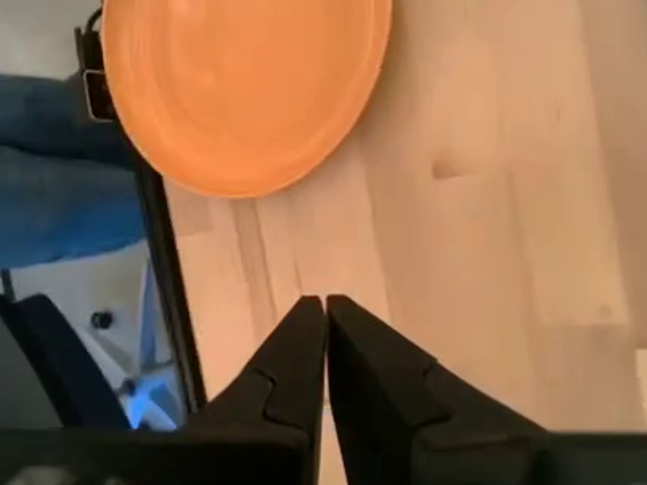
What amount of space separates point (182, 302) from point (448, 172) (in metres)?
0.260

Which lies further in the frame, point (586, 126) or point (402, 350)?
point (586, 126)

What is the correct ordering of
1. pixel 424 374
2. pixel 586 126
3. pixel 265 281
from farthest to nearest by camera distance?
pixel 265 281, pixel 586 126, pixel 424 374

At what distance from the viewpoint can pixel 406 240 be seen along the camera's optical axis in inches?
14.24

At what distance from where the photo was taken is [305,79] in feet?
1.209

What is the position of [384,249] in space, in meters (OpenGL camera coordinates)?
(0.042, -0.005, -0.370)

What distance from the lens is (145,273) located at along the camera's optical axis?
1.609m

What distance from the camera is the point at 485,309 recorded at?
34.6cm

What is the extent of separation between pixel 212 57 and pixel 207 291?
7.73 inches

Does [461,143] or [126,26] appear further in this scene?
[126,26]

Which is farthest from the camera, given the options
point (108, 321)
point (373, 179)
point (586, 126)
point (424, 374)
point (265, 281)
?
point (108, 321)

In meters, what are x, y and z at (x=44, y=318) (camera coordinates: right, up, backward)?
(-0.629, -0.172, -1.115)

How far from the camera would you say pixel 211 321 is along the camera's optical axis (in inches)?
17.84

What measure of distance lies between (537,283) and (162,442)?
12.91 inches

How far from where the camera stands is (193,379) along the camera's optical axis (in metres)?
0.465

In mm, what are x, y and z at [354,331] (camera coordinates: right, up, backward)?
(5, -14, -85)

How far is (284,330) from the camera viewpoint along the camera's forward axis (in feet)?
0.277

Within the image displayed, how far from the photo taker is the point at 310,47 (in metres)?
0.363

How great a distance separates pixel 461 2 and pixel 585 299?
19.3 cm

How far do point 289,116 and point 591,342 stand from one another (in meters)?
0.245

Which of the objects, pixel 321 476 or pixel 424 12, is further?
pixel 321 476

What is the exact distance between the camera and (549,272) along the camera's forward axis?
325 mm

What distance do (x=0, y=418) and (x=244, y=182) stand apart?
3.511 feet
